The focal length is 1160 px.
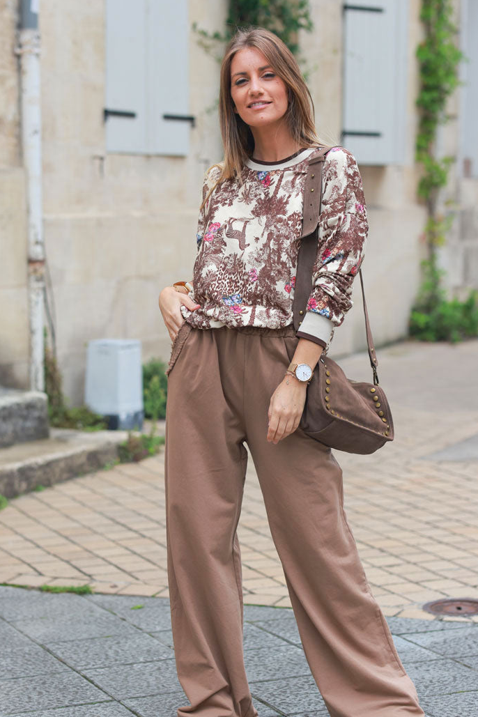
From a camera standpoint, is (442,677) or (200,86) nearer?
(442,677)

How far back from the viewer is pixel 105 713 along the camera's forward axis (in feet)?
10.5

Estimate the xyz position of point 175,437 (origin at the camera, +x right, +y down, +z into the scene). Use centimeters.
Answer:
(-16, 20, 298)

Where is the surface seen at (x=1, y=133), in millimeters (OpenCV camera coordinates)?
(-1313, -1242, 6436)

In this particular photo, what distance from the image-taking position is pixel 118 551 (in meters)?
4.96

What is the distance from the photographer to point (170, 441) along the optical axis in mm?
3011

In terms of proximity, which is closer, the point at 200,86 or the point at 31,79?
the point at 31,79

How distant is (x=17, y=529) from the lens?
17.3ft

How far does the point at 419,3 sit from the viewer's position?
36.3 feet

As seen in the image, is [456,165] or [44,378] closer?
[44,378]

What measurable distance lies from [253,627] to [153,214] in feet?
15.6

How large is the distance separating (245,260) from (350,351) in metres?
7.47

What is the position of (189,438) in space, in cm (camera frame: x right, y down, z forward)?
(-13, 20, 296)

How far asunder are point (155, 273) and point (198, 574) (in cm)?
544

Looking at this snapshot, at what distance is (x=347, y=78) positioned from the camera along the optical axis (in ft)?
32.7

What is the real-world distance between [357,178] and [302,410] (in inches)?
23.5

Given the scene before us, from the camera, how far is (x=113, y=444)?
6530mm

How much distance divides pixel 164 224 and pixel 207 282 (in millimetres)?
5414

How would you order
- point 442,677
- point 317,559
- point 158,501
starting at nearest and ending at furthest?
point 317,559 → point 442,677 → point 158,501

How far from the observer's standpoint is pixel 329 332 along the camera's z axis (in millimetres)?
2858

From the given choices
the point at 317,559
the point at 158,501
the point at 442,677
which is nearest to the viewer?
the point at 317,559

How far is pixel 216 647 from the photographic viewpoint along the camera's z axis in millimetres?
2978

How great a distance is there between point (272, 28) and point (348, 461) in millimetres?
4136
